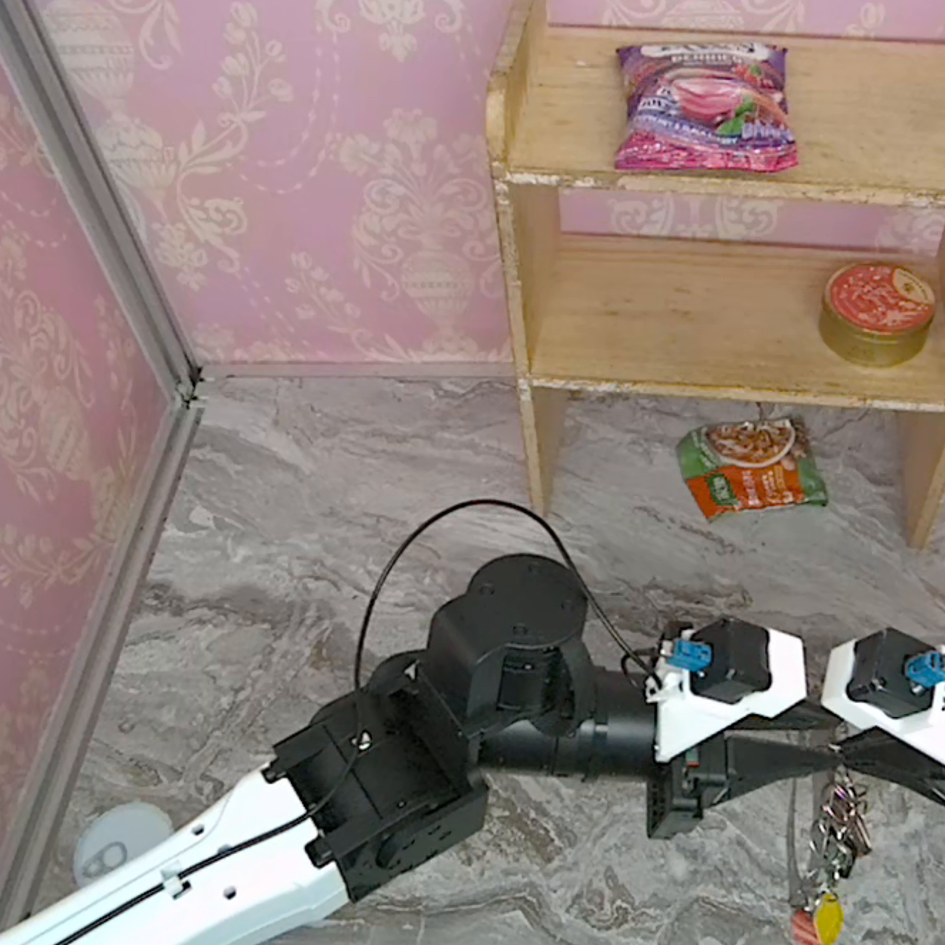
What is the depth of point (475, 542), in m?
1.084
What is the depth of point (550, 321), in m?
0.989
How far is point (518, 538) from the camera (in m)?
1.084
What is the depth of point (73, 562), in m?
1.056
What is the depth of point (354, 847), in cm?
46.8
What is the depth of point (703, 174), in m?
0.763
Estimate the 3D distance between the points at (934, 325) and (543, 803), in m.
0.542
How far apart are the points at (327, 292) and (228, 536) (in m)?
0.299
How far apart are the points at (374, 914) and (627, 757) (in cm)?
42.6
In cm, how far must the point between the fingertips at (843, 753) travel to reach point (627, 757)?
13.1
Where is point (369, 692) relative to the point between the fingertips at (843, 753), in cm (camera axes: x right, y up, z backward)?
-25.0, 4.5, 5.3
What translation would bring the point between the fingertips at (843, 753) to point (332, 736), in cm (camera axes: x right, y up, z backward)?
-25.9, 3.1, 8.6
